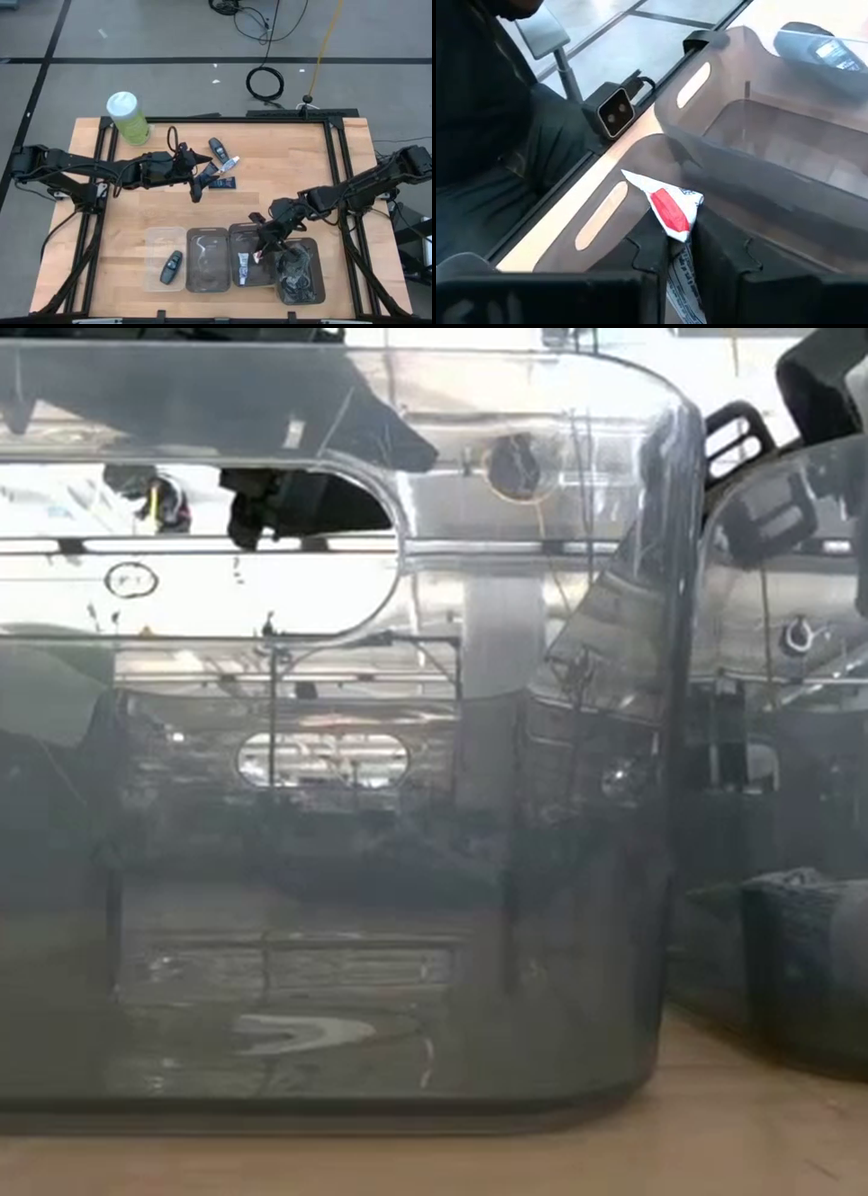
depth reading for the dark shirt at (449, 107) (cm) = 52.3
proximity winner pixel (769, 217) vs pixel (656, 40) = pixel (769, 217)
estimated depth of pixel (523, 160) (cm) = 65.2
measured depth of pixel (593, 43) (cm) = 231.6
